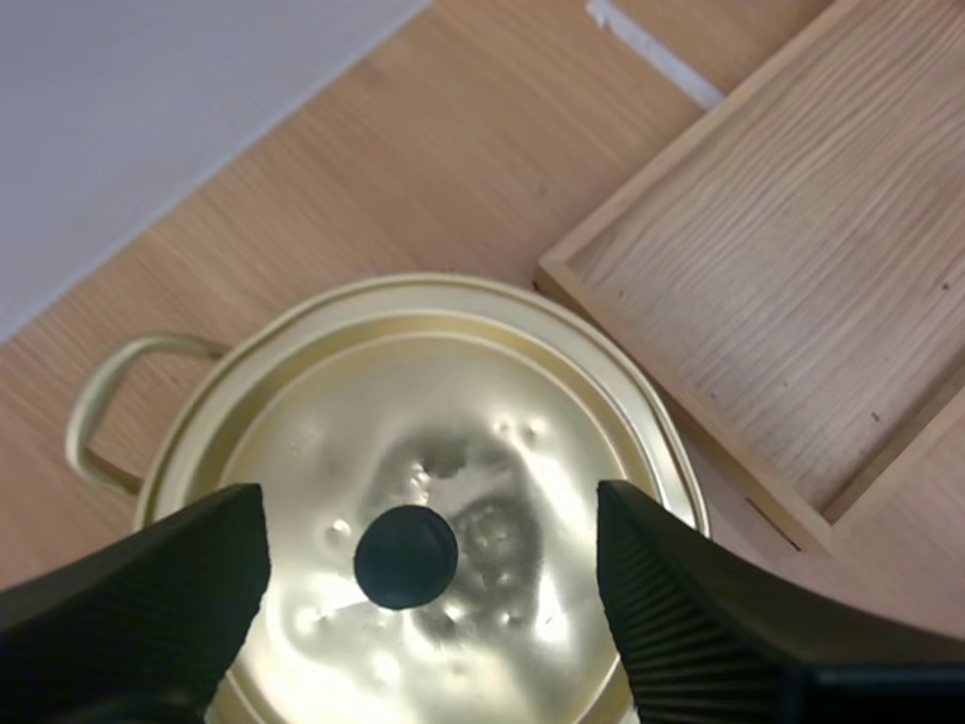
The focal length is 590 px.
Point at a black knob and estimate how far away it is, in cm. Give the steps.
Position in the image: (404, 557)
Endpoints: (370, 523), (441, 593)
Size in the image = √((441 - 370)² + (593 - 523)²) = 100 px
Actual size ≈ 2.6 cm
Distance from the camera = focal length · actual size / size in the image = 590 · 2.6 / 100 = 15.3 cm
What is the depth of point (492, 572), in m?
0.168
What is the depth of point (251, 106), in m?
0.289
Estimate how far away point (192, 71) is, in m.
0.295
